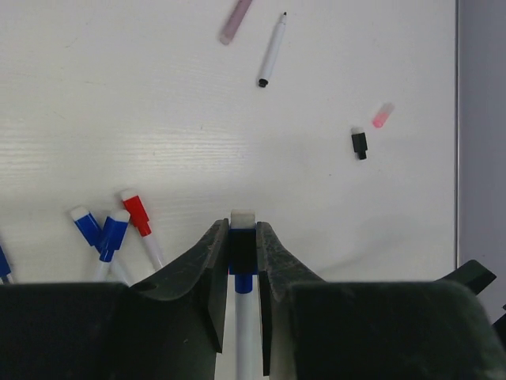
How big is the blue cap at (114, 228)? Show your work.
Physical size ≈ 4.0 cm
Edges: (103, 260), (121, 209)
Size in the image = √((121 − 103)² + (260 − 209)²) = 54 px
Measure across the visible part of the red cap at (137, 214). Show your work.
Physical size ≈ 3.3 cm
Edges: (130, 198), (147, 234)
Size in the image = √((147 − 130)² + (234 − 198)²) = 40 px
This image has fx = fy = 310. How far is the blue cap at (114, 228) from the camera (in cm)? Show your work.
Distance from the camera = focal length × physical size / size in the image = 310 × 4.0 / 54 = 23.0 cm
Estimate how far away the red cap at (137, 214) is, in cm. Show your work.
Distance from the camera = focal length × physical size / size in the image = 310 × 3.3 / 40 = 25.6 cm
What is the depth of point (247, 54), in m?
0.308
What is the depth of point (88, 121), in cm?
23.8
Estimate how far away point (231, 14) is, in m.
0.298
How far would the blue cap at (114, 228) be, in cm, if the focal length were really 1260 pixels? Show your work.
Distance from the camera = focal length × physical size / size in the image = 1260 × 4.0 / 54 = 93.3 cm
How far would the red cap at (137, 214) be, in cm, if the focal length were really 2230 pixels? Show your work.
Distance from the camera = focal length × physical size / size in the image = 2230 × 3.3 / 40 = 184.0 cm
